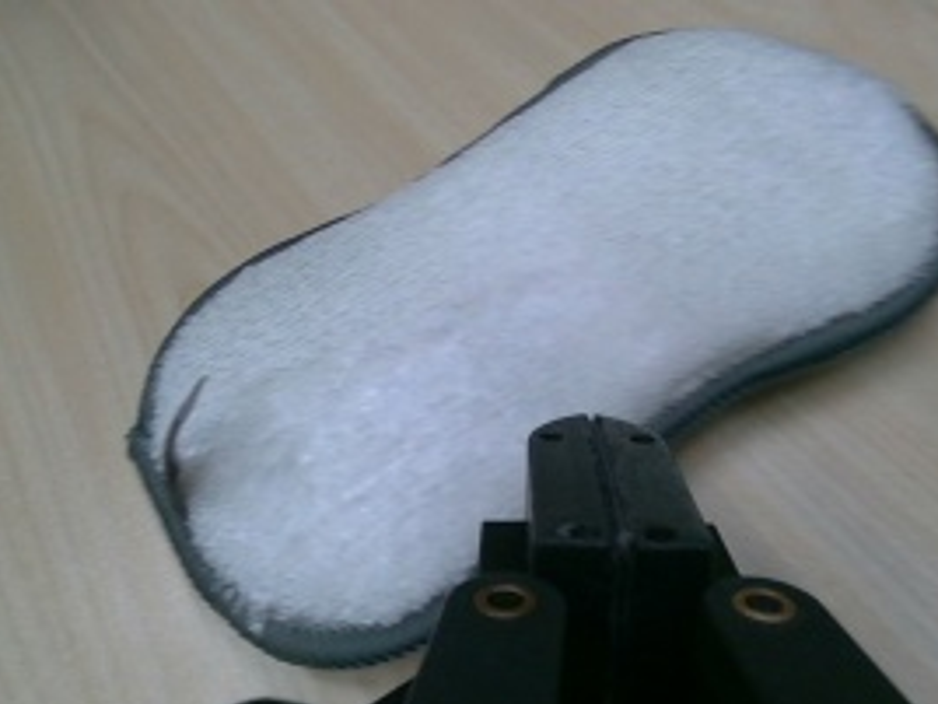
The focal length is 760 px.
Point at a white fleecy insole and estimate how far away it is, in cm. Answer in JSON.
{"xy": [691, 225], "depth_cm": 14.8}
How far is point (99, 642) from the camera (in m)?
0.141
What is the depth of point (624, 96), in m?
0.169
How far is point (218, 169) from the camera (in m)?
0.201
